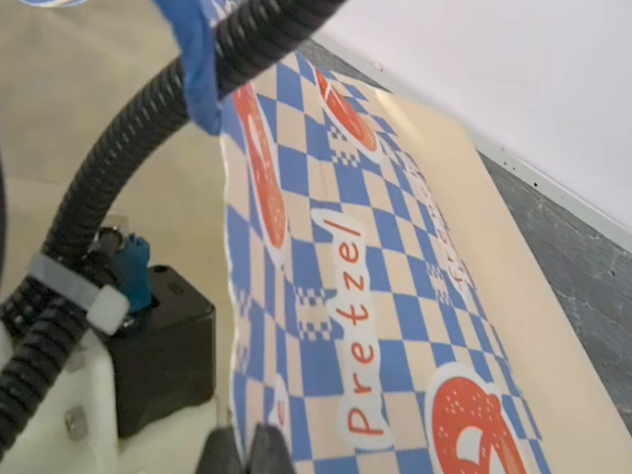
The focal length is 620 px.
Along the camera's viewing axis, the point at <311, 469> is 5.8 inches out.
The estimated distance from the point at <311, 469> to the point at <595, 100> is 18.8 inches.
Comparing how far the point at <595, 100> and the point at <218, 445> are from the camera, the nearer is the point at <218, 445>.
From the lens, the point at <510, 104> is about 22.5 inches away.
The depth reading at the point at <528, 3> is 20.1 inches.
